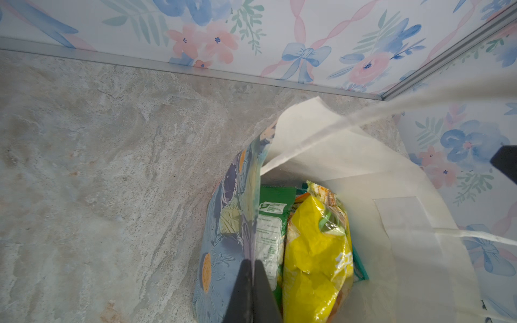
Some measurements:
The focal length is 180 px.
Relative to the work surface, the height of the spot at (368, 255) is 18 cm.
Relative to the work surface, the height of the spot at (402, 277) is 21 cm.
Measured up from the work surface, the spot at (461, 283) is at 25 cm.
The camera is 34 cm above the work surface.
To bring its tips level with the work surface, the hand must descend 24 cm.
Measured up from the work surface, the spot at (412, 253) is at 22 cm.
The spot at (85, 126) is 0 cm above the work surface.
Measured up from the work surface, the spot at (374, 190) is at 22 cm.
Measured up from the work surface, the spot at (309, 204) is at 22 cm.
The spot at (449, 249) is 25 cm above the work surface.
